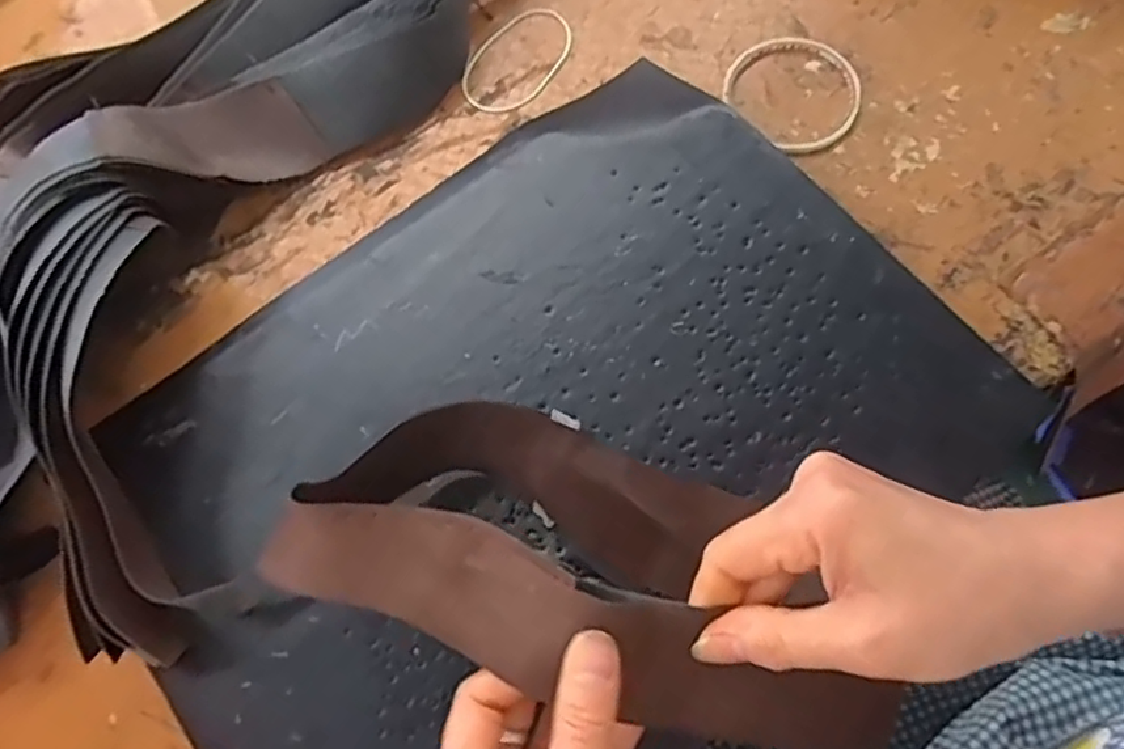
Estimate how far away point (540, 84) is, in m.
0.513
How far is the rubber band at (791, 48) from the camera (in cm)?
49.1
